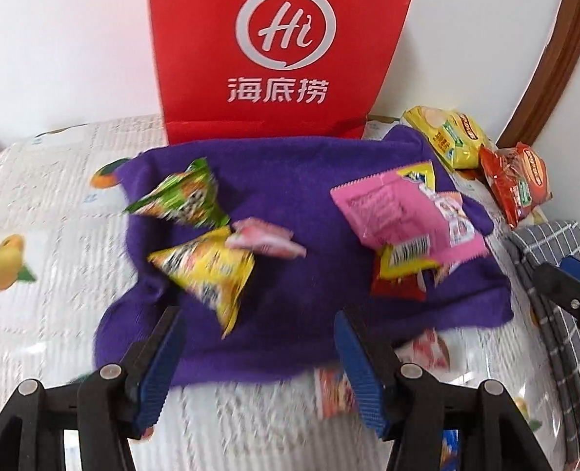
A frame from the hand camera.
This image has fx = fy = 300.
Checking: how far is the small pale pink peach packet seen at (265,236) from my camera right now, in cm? Roughly 20.7 centimetres from the viewpoint.
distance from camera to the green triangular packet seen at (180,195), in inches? That's 8.2 inches.
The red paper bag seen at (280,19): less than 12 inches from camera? yes
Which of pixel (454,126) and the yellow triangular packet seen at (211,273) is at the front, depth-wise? the yellow triangular packet seen at (211,273)
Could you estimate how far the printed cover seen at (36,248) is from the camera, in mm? Looks like 213 millimetres.
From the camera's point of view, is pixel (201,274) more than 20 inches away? no
